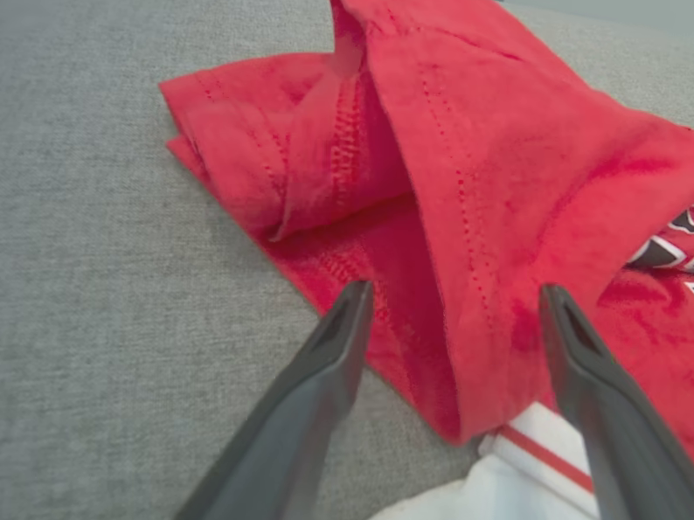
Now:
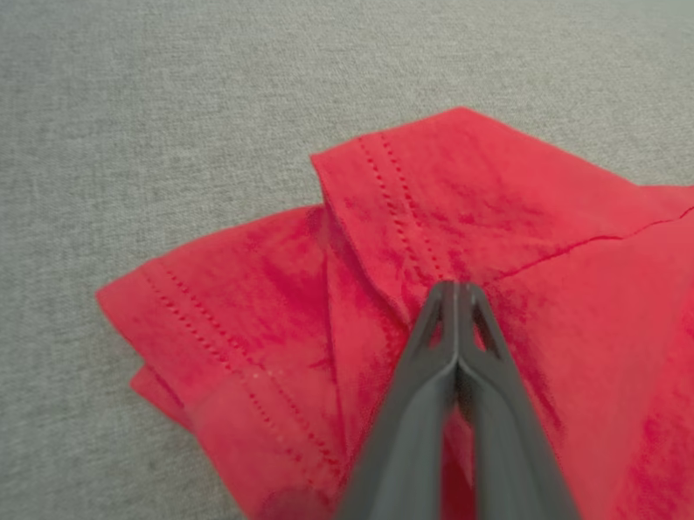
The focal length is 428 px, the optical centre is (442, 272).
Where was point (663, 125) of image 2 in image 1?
[660, 99]
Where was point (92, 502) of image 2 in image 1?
[114, 216]
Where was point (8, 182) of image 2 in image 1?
[116, 37]
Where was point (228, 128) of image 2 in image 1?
[281, 36]
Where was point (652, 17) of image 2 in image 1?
[669, 37]
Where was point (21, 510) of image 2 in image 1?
[61, 209]
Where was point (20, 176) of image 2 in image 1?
[126, 35]
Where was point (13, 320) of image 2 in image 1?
[95, 107]
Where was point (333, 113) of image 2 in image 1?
hidden
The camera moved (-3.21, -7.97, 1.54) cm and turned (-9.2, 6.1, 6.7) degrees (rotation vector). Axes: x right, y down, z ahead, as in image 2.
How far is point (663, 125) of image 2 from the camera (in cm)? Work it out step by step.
In image 1: (660, 99)
Lens distortion: small
With the camera's turn undone = (660, 99) rotated by (9.2, -6.1, -6.7) degrees = (595, 0)
Disparity in y = 0 − 125 = -125 px
Pixels from centre = 0 − 272 = -272 px
Depth = (focal length × move down − pixels from centre × move ahead) / disparity = (428 × (-7.97) − (-272) × 1.54) / (-125) = (-3411.16 − (-418.88)) / (-125) = -2992.28 / (-125) = 23.9 cm
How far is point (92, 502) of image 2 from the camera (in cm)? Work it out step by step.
In image 1: (114, 216)
Lens distortion: too large to triangulate
Estimated depth ≈ 9.9 cm
